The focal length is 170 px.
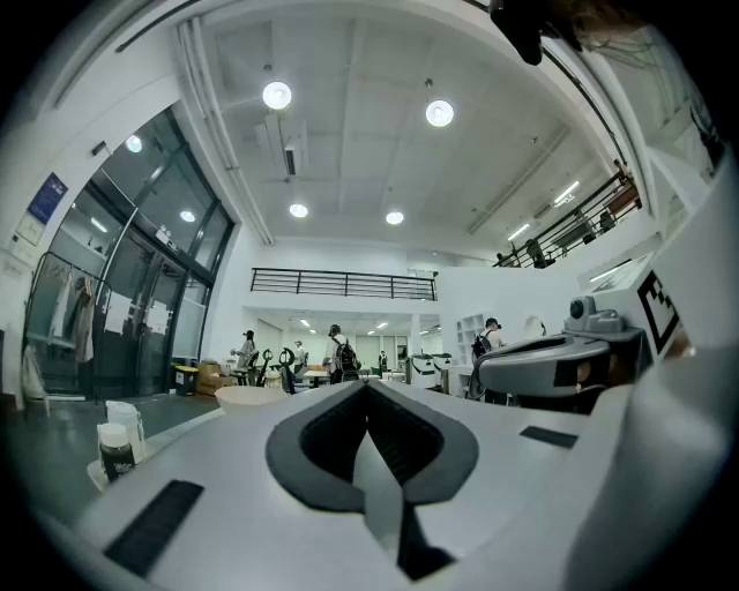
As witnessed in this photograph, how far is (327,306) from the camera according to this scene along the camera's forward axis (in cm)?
498.5

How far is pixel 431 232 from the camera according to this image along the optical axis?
254.08 inches

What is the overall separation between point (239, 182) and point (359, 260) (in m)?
4.102

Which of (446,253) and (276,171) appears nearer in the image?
(276,171)

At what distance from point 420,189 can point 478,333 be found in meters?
4.428

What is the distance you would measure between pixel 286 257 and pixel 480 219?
23.806 ft

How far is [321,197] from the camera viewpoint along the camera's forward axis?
5021 mm

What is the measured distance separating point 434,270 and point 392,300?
2.390 meters

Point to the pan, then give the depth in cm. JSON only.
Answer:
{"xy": [248, 396], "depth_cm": 65.3}

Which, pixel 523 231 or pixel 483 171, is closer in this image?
pixel 483 171

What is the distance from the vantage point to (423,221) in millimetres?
6038

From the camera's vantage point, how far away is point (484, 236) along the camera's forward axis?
259.57 inches

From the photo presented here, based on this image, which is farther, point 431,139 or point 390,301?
point 390,301

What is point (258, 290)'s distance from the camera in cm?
482.1

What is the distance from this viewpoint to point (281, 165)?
10.957 ft

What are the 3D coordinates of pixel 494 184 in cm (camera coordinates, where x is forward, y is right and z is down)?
(427.6, 414.2, -359.9)

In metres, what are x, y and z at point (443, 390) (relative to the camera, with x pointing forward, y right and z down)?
(3.623, 1.848, 2.240)

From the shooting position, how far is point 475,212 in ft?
18.041
